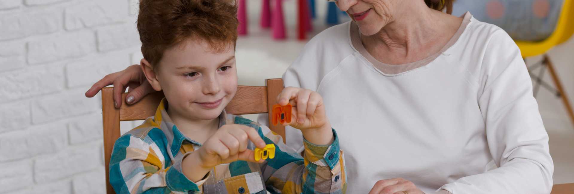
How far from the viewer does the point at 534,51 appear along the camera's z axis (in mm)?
2912

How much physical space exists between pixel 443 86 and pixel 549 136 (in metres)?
2.42

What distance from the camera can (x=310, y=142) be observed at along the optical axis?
3.86 feet

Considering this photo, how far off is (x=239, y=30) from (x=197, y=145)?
1.27 feet

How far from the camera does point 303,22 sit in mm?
5430

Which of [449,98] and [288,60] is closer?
[449,98]

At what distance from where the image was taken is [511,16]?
2912 millimetres

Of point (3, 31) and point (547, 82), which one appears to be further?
point (547, 82)

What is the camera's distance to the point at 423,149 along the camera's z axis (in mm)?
1340

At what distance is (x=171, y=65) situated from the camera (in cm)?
116

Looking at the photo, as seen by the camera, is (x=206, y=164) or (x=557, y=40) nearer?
(x=206, y=164)

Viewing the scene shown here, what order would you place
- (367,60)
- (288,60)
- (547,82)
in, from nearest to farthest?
(367,60), (547,82), (288,60)

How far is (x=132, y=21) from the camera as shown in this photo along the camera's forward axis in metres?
1.84

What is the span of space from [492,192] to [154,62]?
733mm

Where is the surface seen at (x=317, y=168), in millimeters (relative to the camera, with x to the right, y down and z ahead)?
(63, 149, 1197)

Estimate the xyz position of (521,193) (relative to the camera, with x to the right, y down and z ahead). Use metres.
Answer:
(0.47, 0.19, 1.16)

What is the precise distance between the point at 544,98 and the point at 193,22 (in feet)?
11.1

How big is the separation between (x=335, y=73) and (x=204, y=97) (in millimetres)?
415

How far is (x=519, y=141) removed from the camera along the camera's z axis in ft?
3.95

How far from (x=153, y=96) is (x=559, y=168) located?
2358 millimetres

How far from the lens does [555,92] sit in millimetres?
3801

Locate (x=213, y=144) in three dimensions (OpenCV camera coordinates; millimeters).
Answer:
(-119, 77, 936)

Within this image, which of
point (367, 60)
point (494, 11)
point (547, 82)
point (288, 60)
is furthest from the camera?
point (288, 60)
